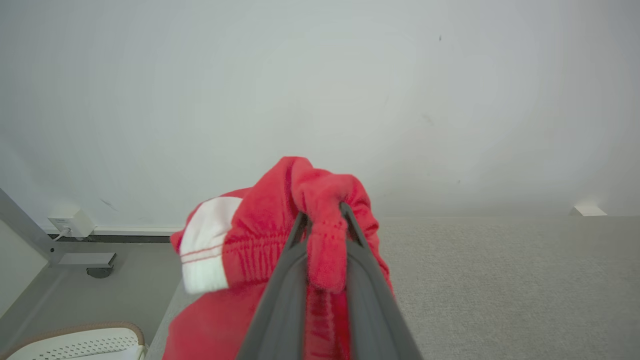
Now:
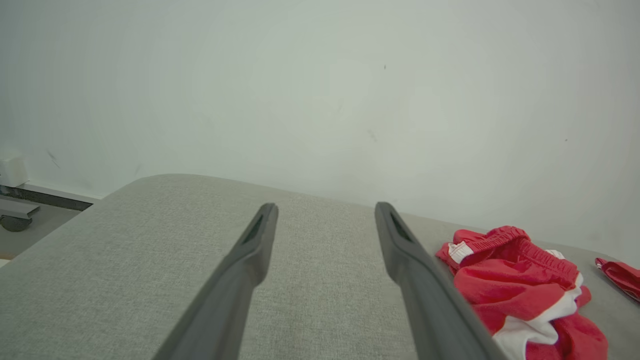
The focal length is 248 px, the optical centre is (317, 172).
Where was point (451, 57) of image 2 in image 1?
[531, 14]
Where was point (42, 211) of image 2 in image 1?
[119, 255]
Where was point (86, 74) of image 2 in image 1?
[114, 123]
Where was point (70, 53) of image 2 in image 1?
[91, 106]
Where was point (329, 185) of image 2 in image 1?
[387, 183]
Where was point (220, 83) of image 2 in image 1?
[252, 105]
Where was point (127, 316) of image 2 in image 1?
out of view
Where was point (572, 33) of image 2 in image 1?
out of view
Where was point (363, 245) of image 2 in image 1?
[473, 311]
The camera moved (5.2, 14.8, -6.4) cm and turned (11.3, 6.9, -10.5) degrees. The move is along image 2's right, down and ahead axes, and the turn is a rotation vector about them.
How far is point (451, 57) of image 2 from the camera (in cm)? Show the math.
Match in image 1: (531, 14)
Lens distortion: too large to triangulate
Depth ≈ 58.1 cm
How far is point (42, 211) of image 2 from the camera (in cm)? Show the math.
Match in image 1: (119, 255)
Lens distortion: too large to triangulate
Depth ≈ 71.5 cm
